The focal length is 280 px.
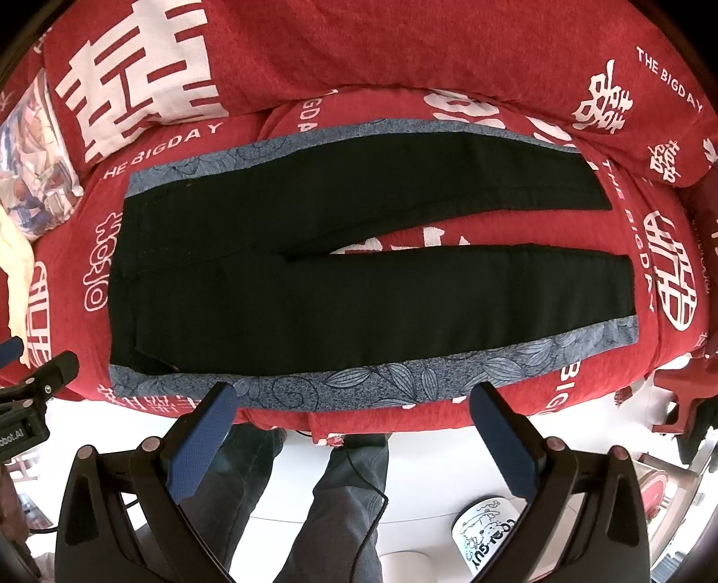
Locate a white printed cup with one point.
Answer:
(485, 533)

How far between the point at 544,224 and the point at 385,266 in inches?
9.54

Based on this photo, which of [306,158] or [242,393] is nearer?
[242,393]

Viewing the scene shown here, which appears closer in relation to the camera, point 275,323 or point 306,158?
point 275,323

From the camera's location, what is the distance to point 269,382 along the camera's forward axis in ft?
0.918

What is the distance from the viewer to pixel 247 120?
1.258ft

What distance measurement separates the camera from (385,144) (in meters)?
0.322

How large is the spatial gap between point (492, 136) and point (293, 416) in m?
0.495

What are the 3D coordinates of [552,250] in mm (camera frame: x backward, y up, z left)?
(-287, 71, -262)

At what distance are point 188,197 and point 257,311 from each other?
21.0cm

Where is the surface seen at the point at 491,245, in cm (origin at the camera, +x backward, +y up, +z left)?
(-29.9, 7.1, -16.9)

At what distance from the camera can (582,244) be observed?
298mm

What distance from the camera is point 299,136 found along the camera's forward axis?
34.3 cm

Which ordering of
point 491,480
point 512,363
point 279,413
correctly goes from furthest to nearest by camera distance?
point 491,480 → point 279,413 → point 512,363

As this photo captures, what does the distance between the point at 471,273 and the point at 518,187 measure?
0.526 feet

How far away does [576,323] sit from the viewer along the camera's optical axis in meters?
0.273

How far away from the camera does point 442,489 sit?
71.9 centimetres

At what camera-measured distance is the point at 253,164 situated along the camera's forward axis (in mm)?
339
